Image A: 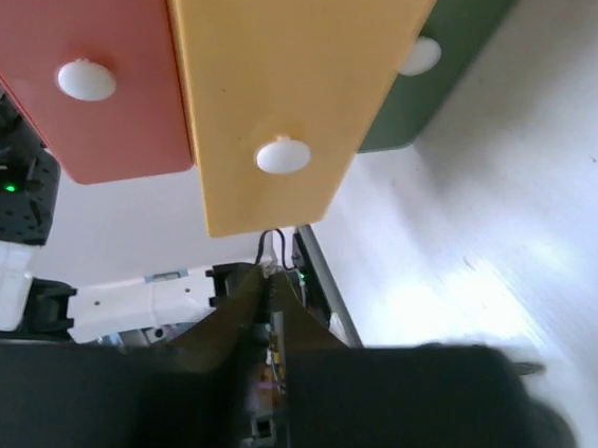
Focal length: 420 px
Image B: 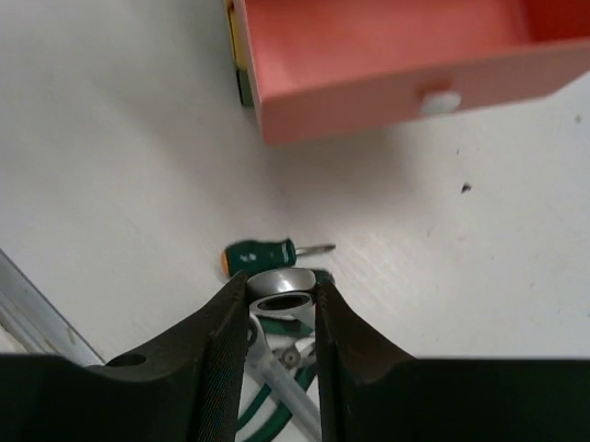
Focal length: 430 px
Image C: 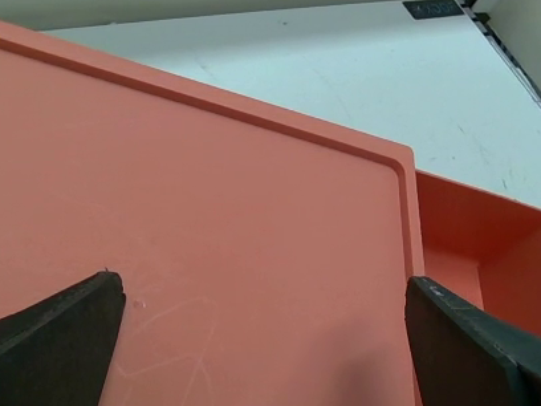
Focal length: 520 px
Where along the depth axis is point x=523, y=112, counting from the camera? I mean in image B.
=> The depth of point x=523, y=112 is 16.8 inches.
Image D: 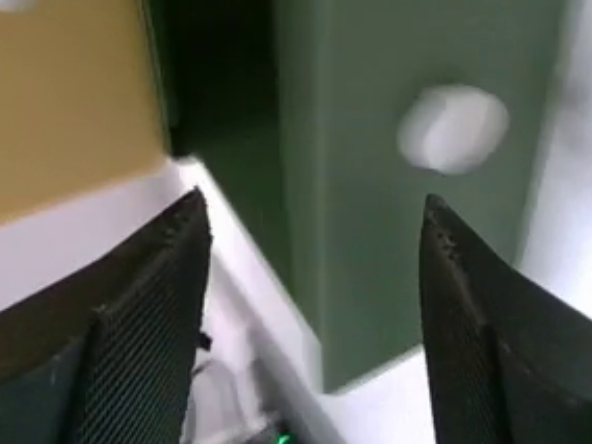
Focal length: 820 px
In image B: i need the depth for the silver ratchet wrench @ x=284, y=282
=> The photo places the silver ratchet wrench @ x=284, y=282 at a depth of 5.1 inches.
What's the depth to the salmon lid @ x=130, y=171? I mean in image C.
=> Along the camera's viewing axis, the salmon lid @ x=130, y=171 is 6.8 inches out.
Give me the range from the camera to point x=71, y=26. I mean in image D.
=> The depth at point x=71, y=26 is 10.2 inches.
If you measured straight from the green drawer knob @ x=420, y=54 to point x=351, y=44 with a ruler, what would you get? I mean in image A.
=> Measured point to point, the green drawer knob @ x=420, y=54 and point x=351, y=44 are 3.2 inches apart.
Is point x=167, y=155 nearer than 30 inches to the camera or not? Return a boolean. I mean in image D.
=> True
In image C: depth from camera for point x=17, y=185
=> From where the picture was taken, point x=17, y=185 is about 6.1 inches away.
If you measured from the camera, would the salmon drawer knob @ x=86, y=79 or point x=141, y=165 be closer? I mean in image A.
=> Comparing the salmon drawer knob @ x=86, y=79 with point x=141, y=165, the nearer to the camera is the salmon drawer knob @ x=86, y=79.
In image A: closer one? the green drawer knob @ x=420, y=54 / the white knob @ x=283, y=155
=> Between the green drawer knob @ x=420, y=54 and the white knob @ x=283, y=155, the one more in the foreground is the white knob.
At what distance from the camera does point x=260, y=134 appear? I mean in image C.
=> Measured from the camera, point x=260, y=134 is 8.0 inches away.
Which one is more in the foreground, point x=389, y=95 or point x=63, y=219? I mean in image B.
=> In the comparison between point x=389, y=95 and point x=63, y=219, the closer to the camera is point x=389, y=95.
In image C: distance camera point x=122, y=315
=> Point x=122, y=315 is at a depth of 5.9 inches.
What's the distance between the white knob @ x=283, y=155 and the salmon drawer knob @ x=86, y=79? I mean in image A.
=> The white knob @ x=283, y=155 and the salmon drawer knob @ x=86, y=79 are 3.4 inches apart.
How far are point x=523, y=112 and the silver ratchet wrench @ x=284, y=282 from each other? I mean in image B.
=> The silver ratchet wrench @ x=284, y=282 lies at a distance from point x=523, y=112 of about 15.7 inches.
